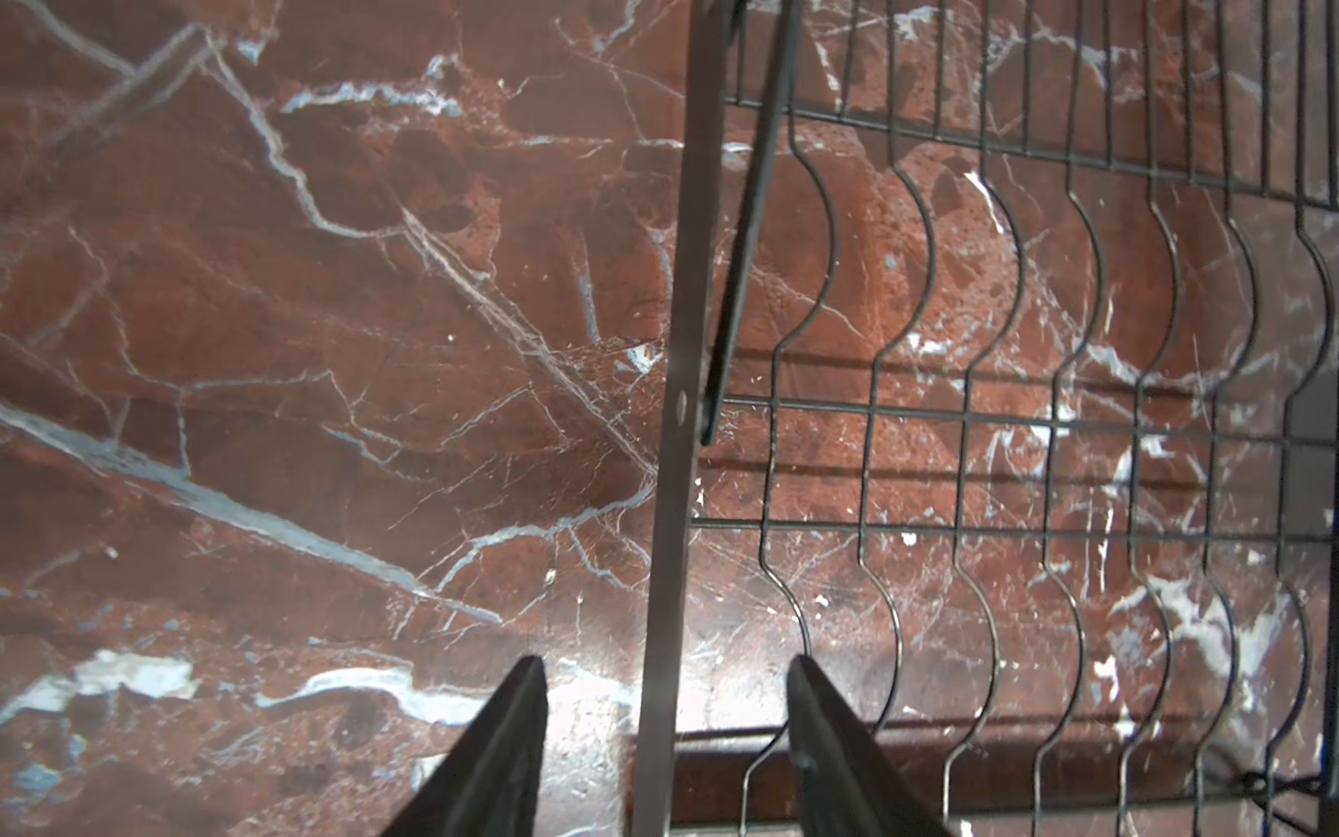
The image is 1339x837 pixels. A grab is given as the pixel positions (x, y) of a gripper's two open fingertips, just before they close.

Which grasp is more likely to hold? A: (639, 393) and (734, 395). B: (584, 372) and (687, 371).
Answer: A

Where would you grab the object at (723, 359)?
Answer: [[626, 377], [742, 395]]

